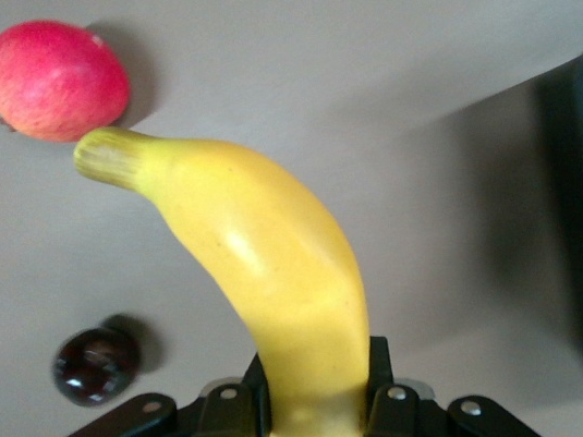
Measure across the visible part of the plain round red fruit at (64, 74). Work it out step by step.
Actual size ~ 7.3 cm
Edges: (64, 23), (64, 141)
Size in the image = 141 - 23 = 118 px
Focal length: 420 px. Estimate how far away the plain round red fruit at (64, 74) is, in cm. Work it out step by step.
Depth = focal length * actual size / size in the image = 420 * 7.3 / 118 = 26.0 cm
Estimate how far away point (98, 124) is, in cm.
28.1
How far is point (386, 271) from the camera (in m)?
0.330
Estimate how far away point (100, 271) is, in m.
0.350
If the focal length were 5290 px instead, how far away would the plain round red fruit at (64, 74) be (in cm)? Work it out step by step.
Depth = focal length * actual size / size in the image = 5290 * 7.3 / 118 = 327.3 cm
